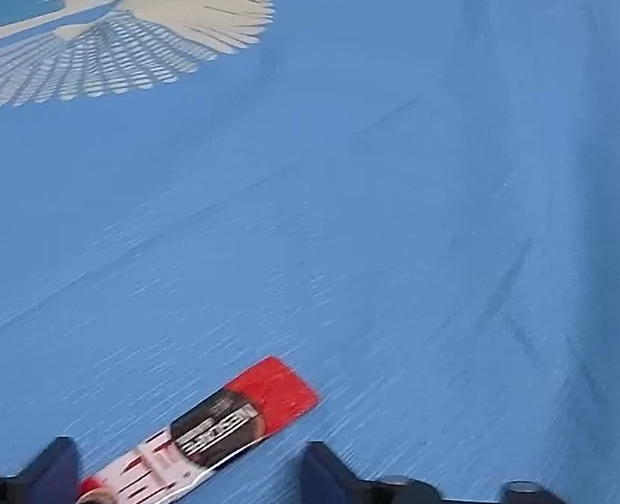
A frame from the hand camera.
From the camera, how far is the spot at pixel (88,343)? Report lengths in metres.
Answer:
It's 0.19 metres away.
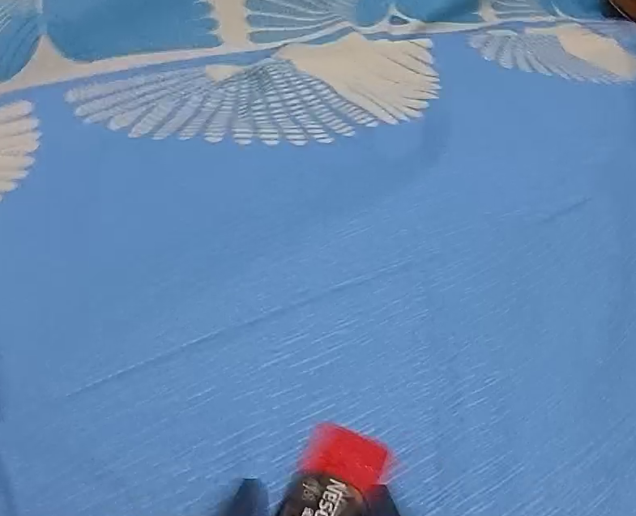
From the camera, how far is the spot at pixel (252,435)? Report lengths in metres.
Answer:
It's 0.17 metres away.
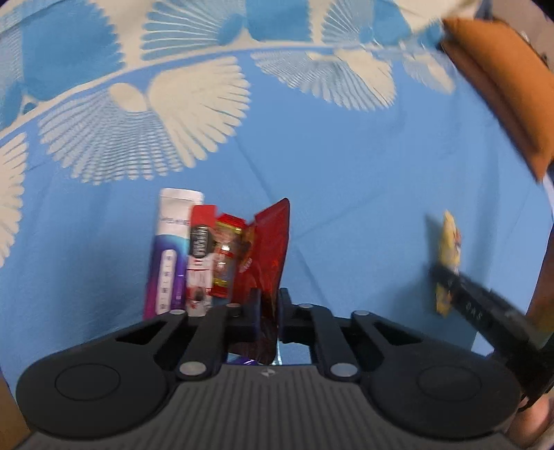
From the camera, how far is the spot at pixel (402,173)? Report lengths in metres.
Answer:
It's 0.29 metres away.
